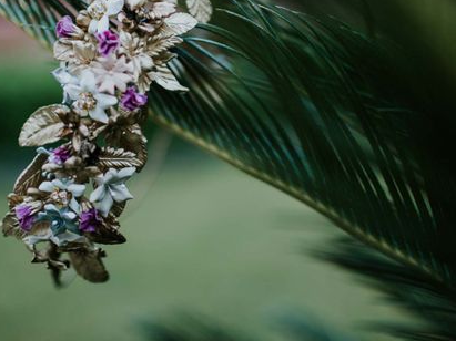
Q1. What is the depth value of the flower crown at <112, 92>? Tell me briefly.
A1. The camera is 66.4 centimeters from the flower crown at <112, 92>.

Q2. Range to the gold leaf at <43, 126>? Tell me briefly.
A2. That's 66.1 centimeters.

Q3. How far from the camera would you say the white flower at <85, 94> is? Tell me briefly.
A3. Close to 66.5 centimeters.

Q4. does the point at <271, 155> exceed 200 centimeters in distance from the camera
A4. Nope.

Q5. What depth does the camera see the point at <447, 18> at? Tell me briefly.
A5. It's 56.8 centimeters away.

